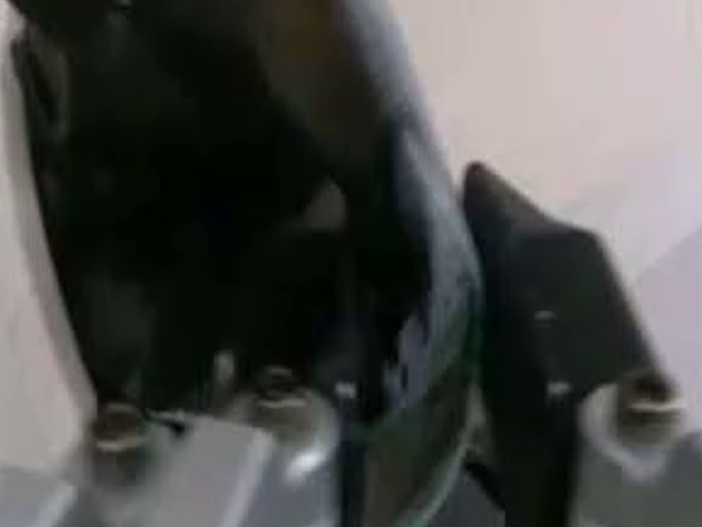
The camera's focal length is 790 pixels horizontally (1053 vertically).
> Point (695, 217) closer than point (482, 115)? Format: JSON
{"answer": false}
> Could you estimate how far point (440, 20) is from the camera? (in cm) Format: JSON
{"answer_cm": 75.5}
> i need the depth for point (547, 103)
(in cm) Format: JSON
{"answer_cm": 90.5}
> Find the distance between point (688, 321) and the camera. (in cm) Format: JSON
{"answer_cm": 101.5}
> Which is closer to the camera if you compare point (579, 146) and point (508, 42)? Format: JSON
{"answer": "point (508, 42)"}
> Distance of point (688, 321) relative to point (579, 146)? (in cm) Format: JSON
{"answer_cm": 22.3}
